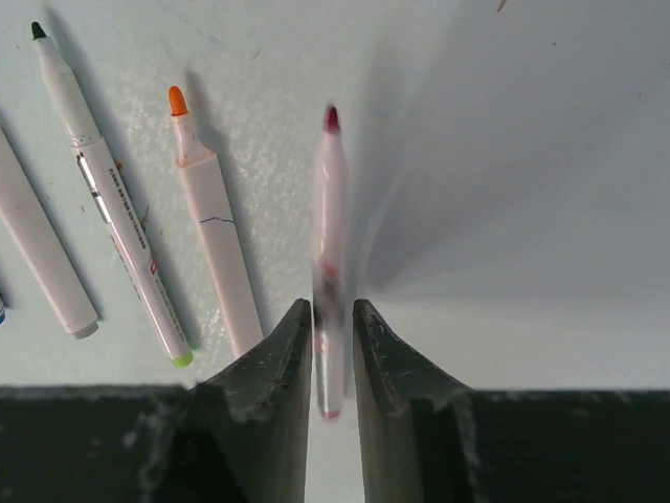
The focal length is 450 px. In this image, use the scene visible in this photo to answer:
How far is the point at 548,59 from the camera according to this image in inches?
3.92

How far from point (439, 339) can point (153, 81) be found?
0.397 feet

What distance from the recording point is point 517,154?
114mm

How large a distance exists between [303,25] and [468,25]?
38 millimetres

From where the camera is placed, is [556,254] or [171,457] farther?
[556,254]

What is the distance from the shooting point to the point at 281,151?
0.13m

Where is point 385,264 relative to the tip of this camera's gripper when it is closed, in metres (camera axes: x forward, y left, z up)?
(-0.007, -0.017, 0.014)

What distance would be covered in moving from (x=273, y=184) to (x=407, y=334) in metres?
0.07

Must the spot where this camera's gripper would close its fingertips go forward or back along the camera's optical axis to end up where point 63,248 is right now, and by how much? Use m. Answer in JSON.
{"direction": "forward", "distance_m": 0.025}

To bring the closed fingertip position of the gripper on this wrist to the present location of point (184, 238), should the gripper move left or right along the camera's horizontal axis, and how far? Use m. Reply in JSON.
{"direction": "left", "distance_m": 0.051}

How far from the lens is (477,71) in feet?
0.34

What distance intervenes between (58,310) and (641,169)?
206mm

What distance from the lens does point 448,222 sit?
129 millimetres

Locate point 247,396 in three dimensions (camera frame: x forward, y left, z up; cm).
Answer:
(7.2, 1.4, -2.3)

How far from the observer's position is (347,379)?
0.587 feet

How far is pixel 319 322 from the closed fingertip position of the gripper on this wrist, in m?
0.01

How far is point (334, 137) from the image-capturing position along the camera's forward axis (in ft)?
0.39

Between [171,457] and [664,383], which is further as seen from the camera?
[664,383]

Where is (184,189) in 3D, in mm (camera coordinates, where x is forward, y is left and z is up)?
(132, 44, 18)

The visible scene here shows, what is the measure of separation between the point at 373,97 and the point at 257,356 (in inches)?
2.70

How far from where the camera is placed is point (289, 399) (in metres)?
0.07

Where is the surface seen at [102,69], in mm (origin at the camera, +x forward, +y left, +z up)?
(125, 65, 51)

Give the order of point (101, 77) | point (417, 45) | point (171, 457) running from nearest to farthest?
point (171, 457) → point (417, 45) → point (101, 77)

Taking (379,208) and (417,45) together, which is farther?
(379,208)

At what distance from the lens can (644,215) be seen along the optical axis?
0.379 ft

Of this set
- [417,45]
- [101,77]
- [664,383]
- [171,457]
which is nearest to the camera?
[171,457]

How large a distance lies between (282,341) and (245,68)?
7.0cm
